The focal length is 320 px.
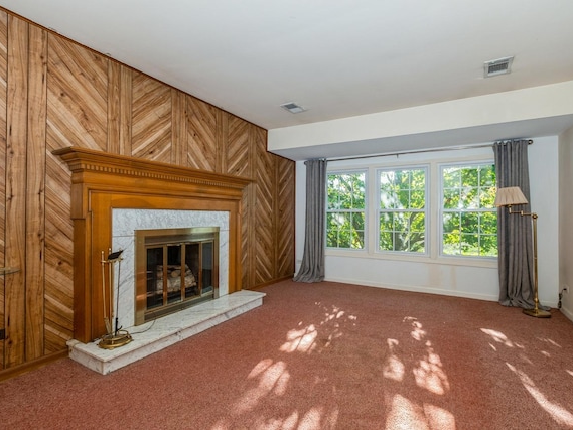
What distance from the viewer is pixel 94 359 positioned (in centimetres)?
237

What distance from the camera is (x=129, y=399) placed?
2.00 metres

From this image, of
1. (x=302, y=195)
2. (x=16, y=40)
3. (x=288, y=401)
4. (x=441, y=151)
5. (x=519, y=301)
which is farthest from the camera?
(x=302, y=195)

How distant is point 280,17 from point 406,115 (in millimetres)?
2294

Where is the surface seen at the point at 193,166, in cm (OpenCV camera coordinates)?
(-109, -57, 378)

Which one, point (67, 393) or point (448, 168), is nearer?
point (67, 393)

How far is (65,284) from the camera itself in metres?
2.59

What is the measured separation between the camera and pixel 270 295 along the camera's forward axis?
4.54 metres

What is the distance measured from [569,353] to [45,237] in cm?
434

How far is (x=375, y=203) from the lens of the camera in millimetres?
5330

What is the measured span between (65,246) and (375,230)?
4262 millimetres

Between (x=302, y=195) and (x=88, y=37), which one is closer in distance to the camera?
(x=88, y=37)

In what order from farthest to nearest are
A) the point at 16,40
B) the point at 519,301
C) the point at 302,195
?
the point at 302,195
the point at 519,301
the point at 16,40

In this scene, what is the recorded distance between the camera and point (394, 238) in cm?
518

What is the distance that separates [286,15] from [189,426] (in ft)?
8.73

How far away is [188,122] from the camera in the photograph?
146 inches

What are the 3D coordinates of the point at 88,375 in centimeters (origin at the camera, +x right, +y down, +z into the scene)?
(-141, 114, 230)

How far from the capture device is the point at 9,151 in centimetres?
228

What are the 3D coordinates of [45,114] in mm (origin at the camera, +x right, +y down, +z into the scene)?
(-1838, -771, 2479)

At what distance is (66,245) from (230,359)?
5.25 ft

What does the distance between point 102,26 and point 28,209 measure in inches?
57.9

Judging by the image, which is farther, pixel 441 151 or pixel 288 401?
pixel 441 151

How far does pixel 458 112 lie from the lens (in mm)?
3634
